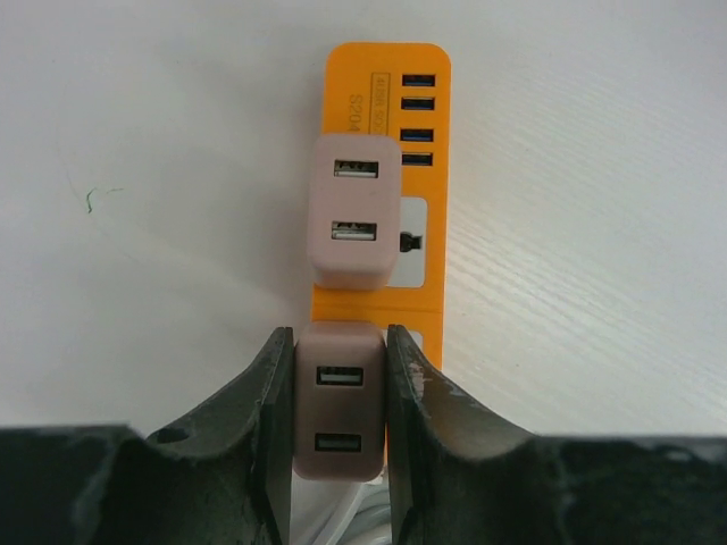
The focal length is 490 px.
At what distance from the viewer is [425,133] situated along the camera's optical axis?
17.8 centimetres

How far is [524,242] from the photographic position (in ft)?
0.715

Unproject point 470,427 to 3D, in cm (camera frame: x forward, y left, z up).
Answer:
(7.5, -1.6, -2.4)

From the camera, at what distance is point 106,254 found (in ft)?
0.680

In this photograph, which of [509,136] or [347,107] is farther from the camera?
[509,136]

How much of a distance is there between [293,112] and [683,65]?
7.08 inches

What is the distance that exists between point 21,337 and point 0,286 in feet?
0.078

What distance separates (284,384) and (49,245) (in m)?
0.166

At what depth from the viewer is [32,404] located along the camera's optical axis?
201 mm

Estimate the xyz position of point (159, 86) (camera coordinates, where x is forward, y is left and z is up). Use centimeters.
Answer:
(21.4, 9.0, 8.2)

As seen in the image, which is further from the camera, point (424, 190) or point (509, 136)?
point (509, 136)

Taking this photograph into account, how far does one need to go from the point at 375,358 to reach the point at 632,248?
15.3 centimetres

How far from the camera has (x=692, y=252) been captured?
0.729ft

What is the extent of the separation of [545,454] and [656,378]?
0.217 m

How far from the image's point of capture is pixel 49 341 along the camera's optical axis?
20.4cm

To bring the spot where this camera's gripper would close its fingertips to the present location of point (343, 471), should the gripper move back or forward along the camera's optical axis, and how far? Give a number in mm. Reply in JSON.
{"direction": "back", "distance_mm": 22}

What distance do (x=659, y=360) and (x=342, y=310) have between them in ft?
0.496

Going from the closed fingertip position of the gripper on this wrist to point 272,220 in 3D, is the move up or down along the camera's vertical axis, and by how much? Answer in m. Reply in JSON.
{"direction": "up", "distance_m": 0.042}

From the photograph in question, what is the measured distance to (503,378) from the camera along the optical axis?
21.4 cm

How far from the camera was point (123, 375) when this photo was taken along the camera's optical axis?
0.671ft

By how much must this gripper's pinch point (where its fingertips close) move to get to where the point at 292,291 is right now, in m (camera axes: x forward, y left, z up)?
(0.062, 0.024, 0.011)

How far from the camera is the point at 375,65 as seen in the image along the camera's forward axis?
0.592 feet

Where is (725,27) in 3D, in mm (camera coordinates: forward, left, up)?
(230, -167, 113)

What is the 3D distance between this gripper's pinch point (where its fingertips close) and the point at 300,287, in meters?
0.067

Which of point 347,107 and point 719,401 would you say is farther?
point 719,401
